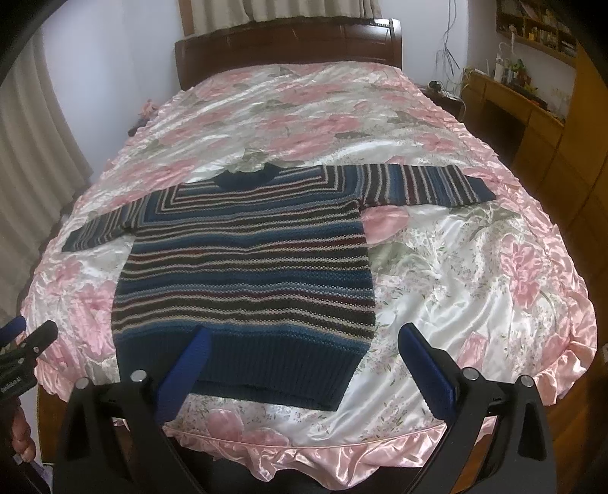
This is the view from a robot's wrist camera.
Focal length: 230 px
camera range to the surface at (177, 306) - 35.6 centimetres
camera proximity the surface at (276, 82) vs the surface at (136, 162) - the surface at (136, 162)
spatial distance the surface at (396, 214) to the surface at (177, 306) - 44.4 centimetres
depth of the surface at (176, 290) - 37.5 centimetres
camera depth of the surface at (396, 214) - 43.3 centimetres
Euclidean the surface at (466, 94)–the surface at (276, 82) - 165.0 centimetres
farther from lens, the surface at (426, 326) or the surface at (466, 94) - the surface at (466, 94)
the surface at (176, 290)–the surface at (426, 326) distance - 41.8 centimetres
